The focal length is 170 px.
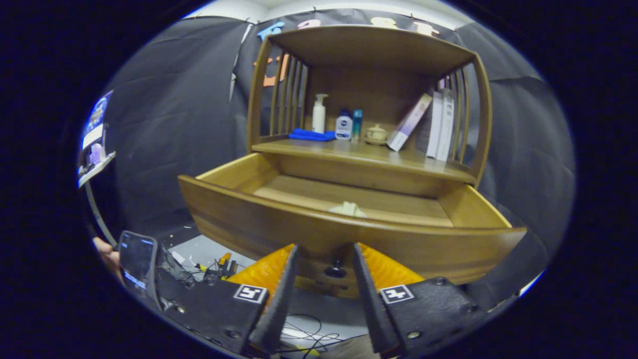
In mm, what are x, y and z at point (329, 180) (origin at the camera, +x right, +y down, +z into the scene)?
(30, 3, 475)

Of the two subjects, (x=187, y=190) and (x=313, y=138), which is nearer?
(x=187, y=190)

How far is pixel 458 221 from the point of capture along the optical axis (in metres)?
0.255

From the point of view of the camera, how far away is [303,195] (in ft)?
1.310

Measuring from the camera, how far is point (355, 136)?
0.611m

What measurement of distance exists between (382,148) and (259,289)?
52.2cm

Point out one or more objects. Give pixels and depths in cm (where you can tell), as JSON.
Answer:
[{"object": "little lidded pot", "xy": [375, 134], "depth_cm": 53.7}, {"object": "dark knob", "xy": [335, 271], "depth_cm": 15.6}, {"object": "phone", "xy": [137, 260]}, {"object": "small white bottle", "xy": [344, 126], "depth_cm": 59.6}, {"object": "countertop", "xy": [353, 154], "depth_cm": 36.1}, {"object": "blue cloth", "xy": [311, 135], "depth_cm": 54.2}]

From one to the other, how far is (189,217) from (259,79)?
1.238 m

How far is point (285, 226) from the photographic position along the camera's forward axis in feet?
0.533

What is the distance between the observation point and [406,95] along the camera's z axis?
1.674 feet

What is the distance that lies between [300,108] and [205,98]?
0.737 m

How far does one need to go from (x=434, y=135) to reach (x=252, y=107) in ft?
1.696

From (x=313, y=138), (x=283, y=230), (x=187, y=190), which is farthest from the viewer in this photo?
(x=313, y=138)

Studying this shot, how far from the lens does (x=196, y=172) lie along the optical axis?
0.893m

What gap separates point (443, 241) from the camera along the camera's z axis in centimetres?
11.8

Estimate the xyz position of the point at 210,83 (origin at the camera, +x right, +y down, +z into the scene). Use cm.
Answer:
(-74.8, -74.1, 75.2)

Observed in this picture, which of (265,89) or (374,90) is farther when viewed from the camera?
(265,89)

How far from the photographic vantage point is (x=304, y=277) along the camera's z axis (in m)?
0.199
